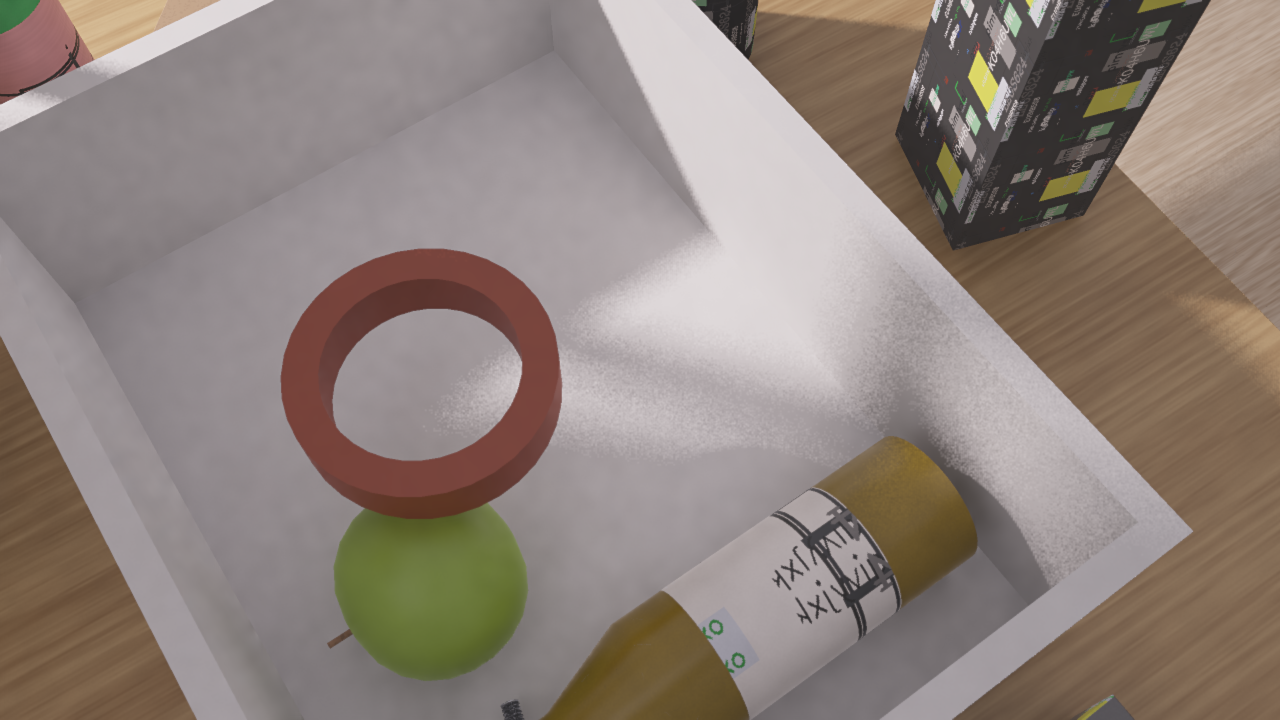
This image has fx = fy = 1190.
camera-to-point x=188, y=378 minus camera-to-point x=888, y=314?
About 0.080 m.
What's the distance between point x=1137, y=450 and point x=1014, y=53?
Somewhere around 0.191 m.
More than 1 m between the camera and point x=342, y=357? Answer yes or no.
no
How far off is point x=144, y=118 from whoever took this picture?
Roughly 0.512 m.
